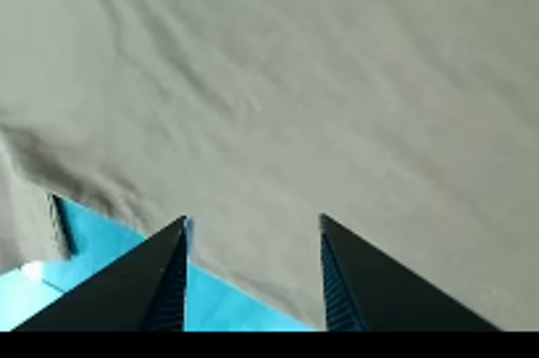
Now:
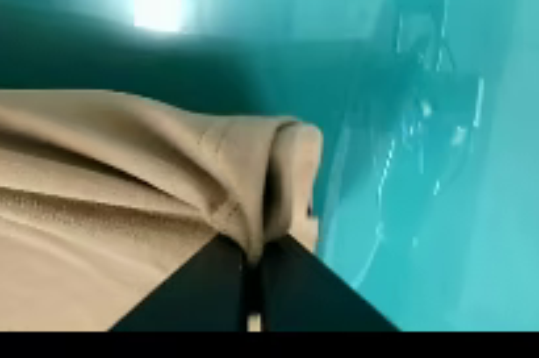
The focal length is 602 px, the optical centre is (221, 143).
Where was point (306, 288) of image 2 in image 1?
on the gripper
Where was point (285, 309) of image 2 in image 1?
on the gripper
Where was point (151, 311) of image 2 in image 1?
on the gripper
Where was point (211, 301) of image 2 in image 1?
on the gripper
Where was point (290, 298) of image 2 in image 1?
on the gripper
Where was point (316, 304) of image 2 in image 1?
on the gripper
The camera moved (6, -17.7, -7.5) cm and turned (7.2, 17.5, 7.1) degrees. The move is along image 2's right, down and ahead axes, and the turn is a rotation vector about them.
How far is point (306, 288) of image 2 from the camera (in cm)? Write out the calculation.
Same point in image 1: it moves with the camera, so can't triangulate
Depth by eye ≈ 12.3 cm
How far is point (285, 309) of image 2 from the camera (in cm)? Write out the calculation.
Same point in image 1: it moves with the camera, so can't triangulate
Depth by eye ≈ 11.7 cm
